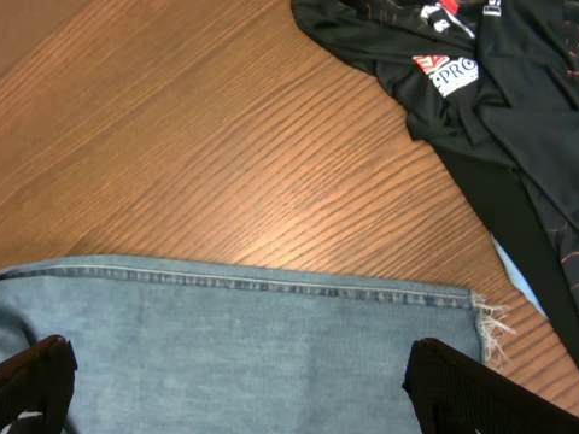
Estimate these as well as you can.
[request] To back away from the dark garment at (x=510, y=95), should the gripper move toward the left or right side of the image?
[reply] left
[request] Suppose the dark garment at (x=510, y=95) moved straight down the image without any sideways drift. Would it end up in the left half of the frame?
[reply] no
